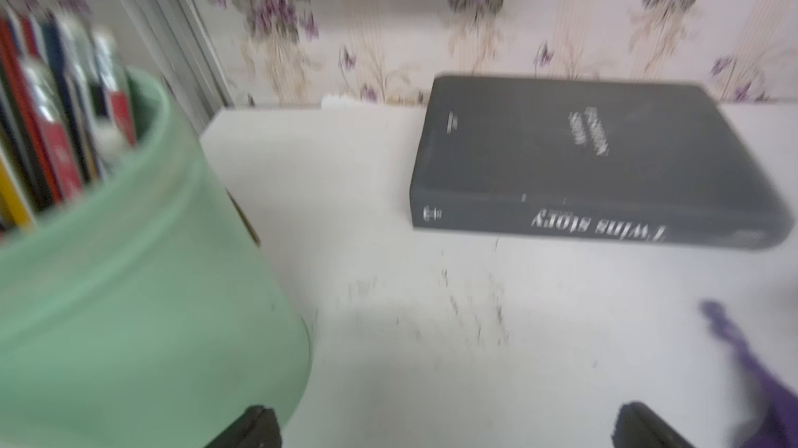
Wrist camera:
how far should the hand go to the side and up or down to be in front of the green pencil cup
A: 4.1 in to the left / 0.5 in up B: 4.1 in to the right / 0.5 in up
Answer: A
The distance from the gripper fingertips to the dark book is what?
A: 9.5 in B: 15.6 in C: 25.6 in D: 42.1 in
Answer: A
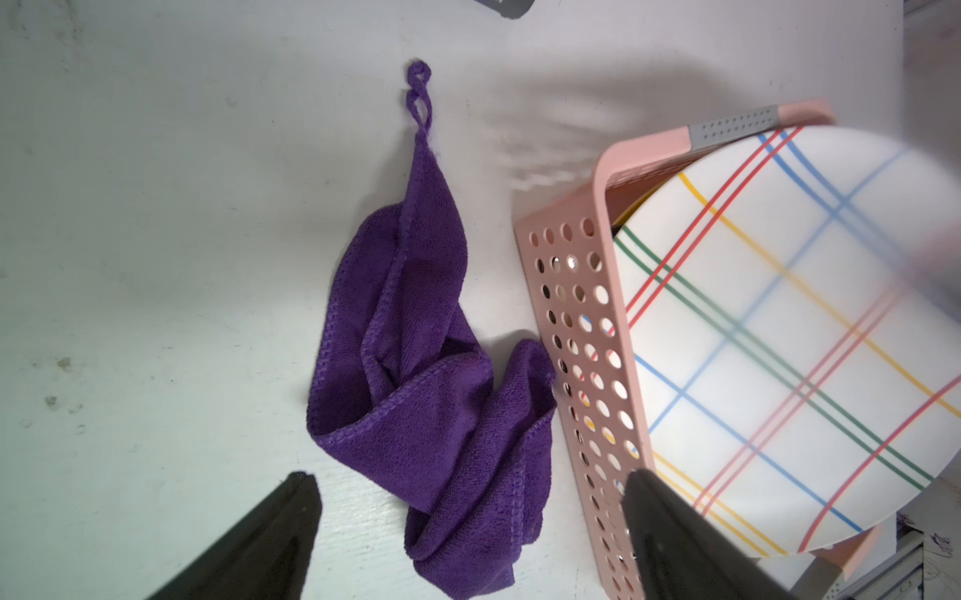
how far should the hand go to the side and up or down to be in front of the pink basket at (x=649, y=146)
A: 3.1 in to the left / 3.0 in up B: 3.1 in to the right / 3.0 in down C: 3.1 in to the right / 3.0 in up D: 3.1 in to the left / 3.0 in down
Answer: C
The distance from the gripper fingertips to the purple cloth at (x=416, y=405) is what?
A: 3.0 in B: 1.8 in C: 1.1 in D: 4.9 in
Answer: A
